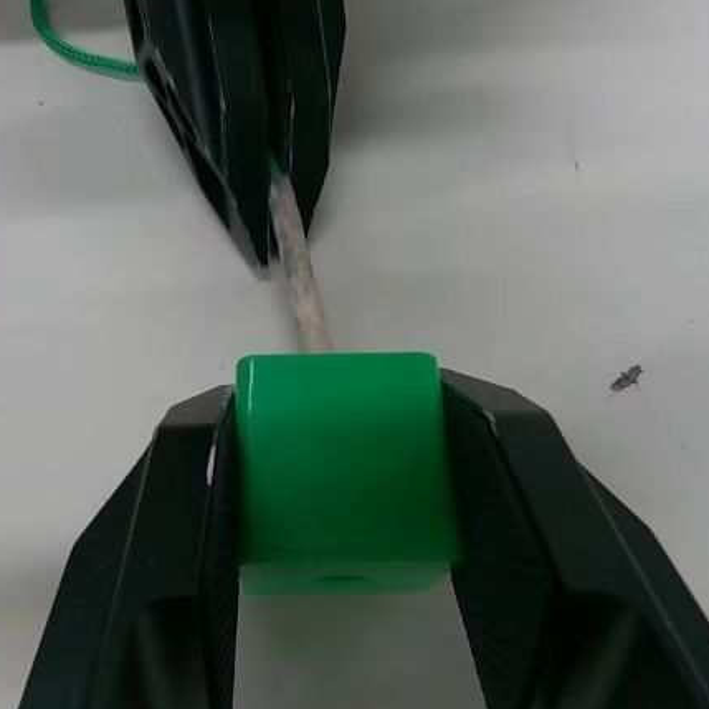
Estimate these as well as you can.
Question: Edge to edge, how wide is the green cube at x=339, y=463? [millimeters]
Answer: 25 mm

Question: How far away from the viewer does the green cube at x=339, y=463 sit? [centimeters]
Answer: 8.0 cm

